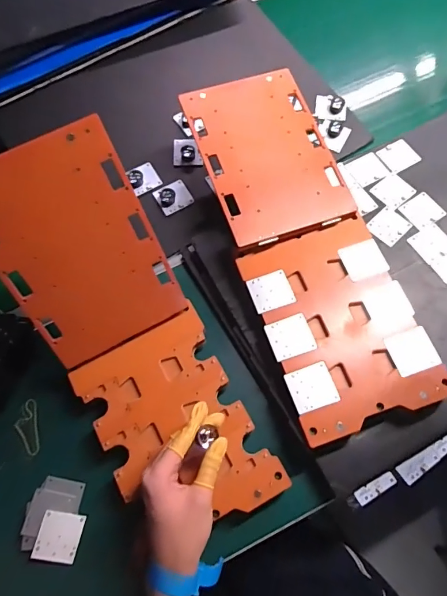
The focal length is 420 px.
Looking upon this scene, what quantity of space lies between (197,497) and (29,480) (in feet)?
0.71

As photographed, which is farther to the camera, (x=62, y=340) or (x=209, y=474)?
(x=62, y=340)

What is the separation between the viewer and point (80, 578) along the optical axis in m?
0.45

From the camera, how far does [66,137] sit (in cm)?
39.8

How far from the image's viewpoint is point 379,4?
3.123ft

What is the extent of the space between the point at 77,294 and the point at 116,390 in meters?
0.12

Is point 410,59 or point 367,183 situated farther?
point 410,59

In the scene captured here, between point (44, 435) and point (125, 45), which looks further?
point (125, 45)

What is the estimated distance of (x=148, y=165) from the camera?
63.1 cm

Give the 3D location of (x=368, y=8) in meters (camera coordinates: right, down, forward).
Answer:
(0.327, -0.650, 0.948)

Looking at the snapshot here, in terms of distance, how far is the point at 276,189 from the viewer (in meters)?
0.53

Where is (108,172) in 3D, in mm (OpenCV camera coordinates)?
(-116, -126, 424)

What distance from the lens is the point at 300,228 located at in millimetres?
516

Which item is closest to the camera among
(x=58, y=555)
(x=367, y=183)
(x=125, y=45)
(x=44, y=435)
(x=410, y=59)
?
(x=58, y=555)

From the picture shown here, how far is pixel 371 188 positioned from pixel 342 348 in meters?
0.25

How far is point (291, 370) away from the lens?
0.47 m

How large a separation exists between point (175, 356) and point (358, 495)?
252mm

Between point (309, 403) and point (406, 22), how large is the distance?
3.245ft

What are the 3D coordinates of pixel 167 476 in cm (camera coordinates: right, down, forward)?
(-5.3, 16.8, 39.6)

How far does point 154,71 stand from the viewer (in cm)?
72.6

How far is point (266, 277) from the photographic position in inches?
20.02

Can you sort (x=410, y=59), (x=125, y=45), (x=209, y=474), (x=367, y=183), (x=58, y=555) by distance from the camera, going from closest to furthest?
1. (x=209, y=474)
2. (x=58, y=555)
3. (x=367, y=183)
4. (x=125, y=45)
5. (x=410, y=59)

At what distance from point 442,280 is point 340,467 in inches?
10.36
